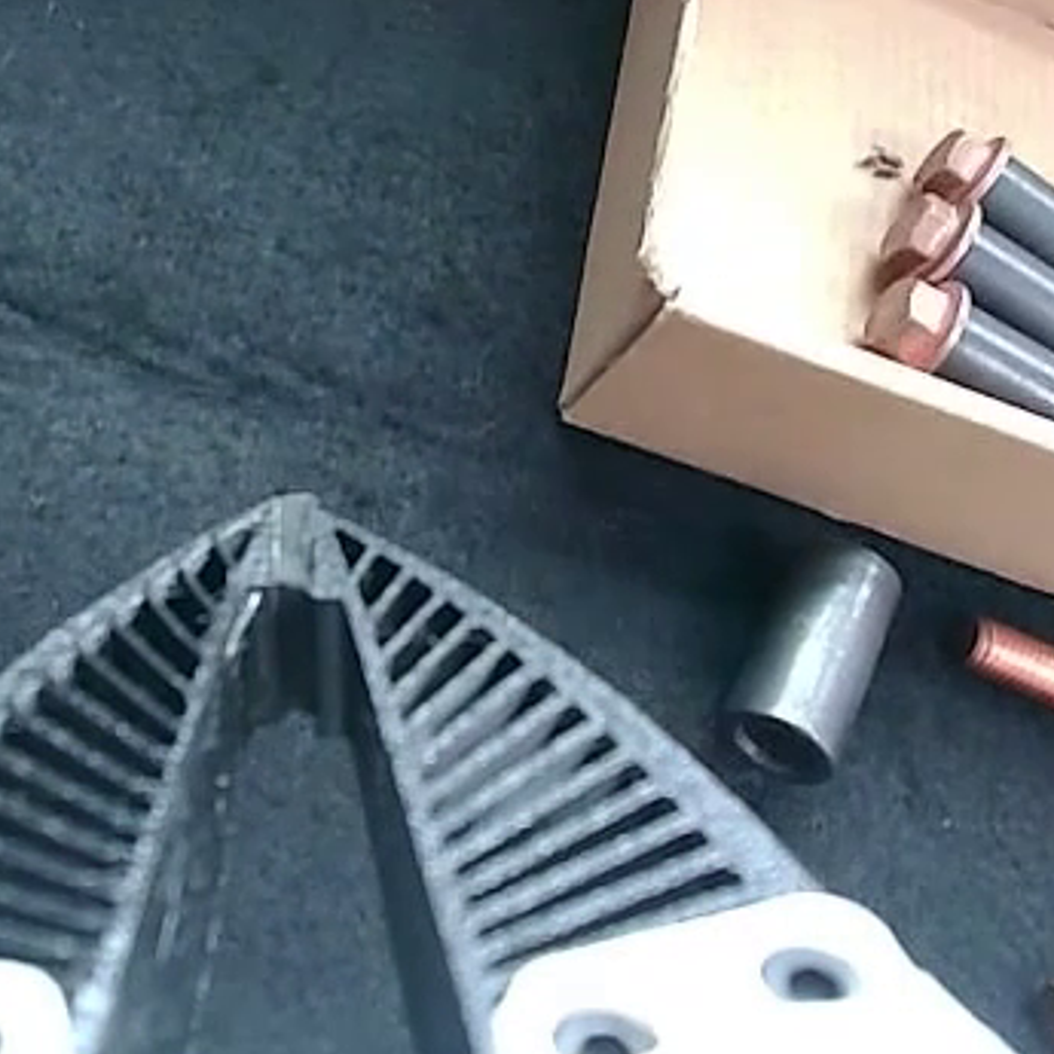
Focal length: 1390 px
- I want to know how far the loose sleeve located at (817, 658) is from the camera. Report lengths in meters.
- Approx. 0.204 m
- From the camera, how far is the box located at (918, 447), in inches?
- Approx. 8.1 in
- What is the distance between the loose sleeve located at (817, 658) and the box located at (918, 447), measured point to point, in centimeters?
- Approx. 3.4 cm
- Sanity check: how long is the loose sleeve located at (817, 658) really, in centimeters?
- Approx. 3.7 cm
